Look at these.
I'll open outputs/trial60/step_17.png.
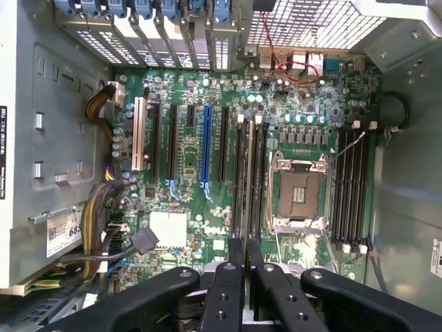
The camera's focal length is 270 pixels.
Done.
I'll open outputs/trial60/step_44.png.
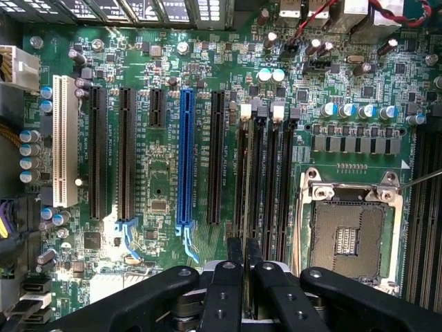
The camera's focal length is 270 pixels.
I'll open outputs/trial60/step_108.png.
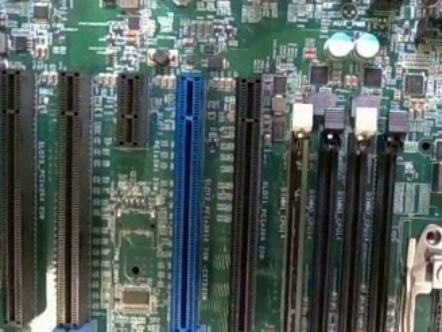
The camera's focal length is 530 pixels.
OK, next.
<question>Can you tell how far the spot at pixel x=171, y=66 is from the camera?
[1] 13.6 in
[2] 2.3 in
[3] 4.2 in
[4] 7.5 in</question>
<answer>4</answer>
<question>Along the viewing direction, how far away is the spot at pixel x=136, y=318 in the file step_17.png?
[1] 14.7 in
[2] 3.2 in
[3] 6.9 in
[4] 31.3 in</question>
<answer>2</answer>
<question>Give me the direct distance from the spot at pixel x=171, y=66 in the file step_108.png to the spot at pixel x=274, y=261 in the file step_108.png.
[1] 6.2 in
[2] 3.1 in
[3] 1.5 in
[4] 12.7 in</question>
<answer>2</answer>
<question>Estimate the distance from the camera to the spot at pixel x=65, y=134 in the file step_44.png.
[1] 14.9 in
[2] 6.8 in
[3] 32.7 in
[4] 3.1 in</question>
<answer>2</answer>
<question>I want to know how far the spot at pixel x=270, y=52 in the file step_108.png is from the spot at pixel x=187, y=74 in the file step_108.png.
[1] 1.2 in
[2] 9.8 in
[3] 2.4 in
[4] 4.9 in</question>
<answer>1</answer>
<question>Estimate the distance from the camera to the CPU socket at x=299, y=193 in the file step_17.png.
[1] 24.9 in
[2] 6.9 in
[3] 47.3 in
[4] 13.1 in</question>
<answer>4</answer>
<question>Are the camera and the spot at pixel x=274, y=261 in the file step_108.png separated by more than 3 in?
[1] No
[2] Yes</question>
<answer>2</answer>
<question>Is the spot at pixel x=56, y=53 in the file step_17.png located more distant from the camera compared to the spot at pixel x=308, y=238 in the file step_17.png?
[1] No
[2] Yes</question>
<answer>1</answer>
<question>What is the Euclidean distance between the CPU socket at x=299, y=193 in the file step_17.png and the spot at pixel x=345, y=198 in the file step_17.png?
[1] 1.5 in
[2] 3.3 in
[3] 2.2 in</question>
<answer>3</answer>
